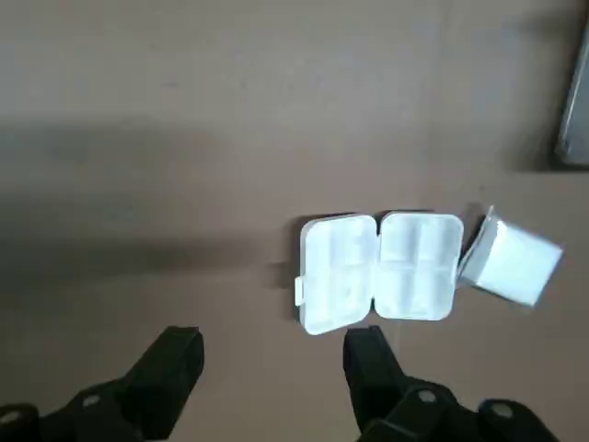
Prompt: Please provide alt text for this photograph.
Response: An open white plastic case and a small wrapped packet lie on a brown surface in front of two black gripper fingers.

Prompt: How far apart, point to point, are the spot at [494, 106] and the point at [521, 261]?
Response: 16cm

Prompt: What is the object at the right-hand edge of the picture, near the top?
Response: It is a grey object with a straight edge and a rounded corner, only partly in view.

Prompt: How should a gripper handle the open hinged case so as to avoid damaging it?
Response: It should grasp one half gently by its outer edges and avoid straining the hinge.

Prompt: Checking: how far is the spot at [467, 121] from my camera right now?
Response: 33cm

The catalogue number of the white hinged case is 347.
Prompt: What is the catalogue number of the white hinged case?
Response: Number 347

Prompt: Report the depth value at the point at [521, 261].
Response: 37cm

